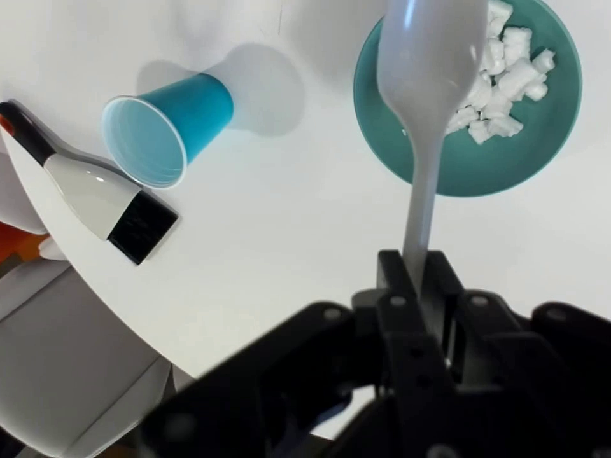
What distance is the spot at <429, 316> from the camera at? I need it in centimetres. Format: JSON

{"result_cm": 15.1}

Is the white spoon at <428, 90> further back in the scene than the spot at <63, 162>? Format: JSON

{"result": false}

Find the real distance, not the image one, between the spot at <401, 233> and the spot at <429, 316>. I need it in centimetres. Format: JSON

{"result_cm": 40.0}

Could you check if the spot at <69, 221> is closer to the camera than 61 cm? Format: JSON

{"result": false}

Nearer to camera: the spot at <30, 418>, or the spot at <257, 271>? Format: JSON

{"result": "spot at <257, 271>"}

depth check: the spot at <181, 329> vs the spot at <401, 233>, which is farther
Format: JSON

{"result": "spot at <181, 329>"}

